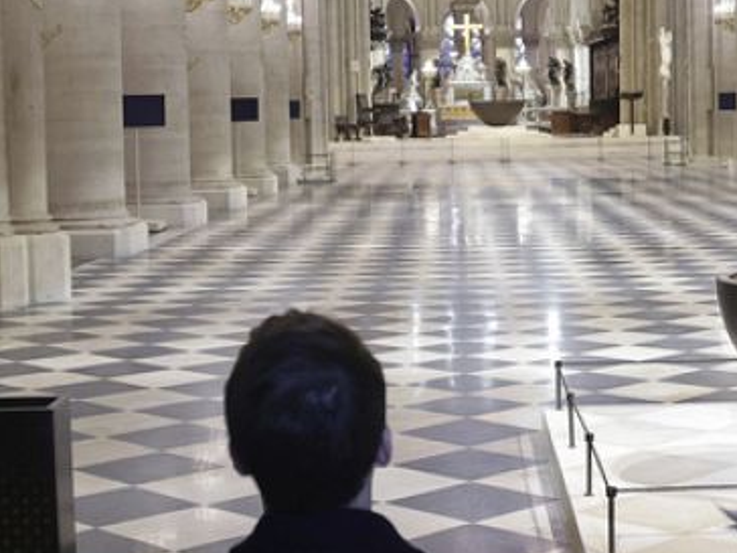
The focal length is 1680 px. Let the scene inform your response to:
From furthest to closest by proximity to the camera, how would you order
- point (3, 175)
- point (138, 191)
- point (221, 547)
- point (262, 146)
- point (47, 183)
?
point (262, 146) → point (138, 191) → point (47, 183) → point (3, 175) → point (221, 547)

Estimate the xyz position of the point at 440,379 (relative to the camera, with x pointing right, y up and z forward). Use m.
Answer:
(0.42, -0.59, 9.68)

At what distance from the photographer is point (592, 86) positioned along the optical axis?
61.3 meters

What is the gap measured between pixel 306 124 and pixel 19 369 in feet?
83.7

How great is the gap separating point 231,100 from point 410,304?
530 inches

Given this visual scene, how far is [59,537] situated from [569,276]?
926cm

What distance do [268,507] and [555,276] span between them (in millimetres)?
12538

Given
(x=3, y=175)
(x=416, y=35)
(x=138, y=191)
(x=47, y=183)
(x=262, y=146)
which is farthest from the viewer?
(x=416, y=35)

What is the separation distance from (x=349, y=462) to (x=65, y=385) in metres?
7.84

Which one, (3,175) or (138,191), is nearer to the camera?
(3,175)

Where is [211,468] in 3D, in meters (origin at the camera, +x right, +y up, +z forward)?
(-0.69, -0.85, 7.63)

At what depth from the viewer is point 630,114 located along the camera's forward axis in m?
51.1

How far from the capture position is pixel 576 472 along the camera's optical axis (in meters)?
6.92

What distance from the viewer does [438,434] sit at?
8233 mm

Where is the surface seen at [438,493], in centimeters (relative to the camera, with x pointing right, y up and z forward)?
(29, -90, 706)

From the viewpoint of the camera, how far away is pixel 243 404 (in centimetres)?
212

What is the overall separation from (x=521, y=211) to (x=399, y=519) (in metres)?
15.5

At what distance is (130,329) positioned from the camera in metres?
12.0

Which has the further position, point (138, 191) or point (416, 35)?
point (416, 35)

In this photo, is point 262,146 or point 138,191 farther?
point 262,146

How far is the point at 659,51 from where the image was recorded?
42.5m

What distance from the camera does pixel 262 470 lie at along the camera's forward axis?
2.11m

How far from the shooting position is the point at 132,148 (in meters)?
21.4
